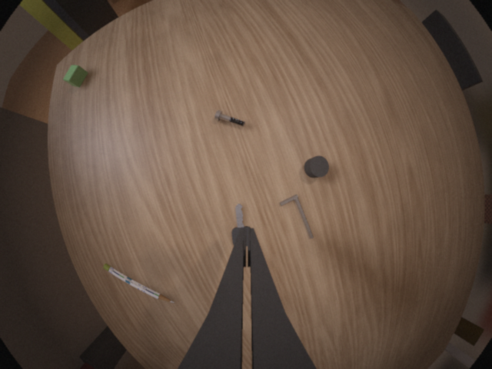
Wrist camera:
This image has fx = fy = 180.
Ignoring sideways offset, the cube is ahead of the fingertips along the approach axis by 11 cm.
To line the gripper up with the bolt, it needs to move 2 cm to the left.
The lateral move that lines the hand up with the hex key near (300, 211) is 6 cm to the right.
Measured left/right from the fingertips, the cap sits 7 cm to the right.
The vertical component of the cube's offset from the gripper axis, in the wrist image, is 17 cm up.
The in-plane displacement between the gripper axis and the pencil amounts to 14 cm to the left and 10 cm down.
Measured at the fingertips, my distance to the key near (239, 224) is 6 cm.
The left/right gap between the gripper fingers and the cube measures 27 cm to the left.
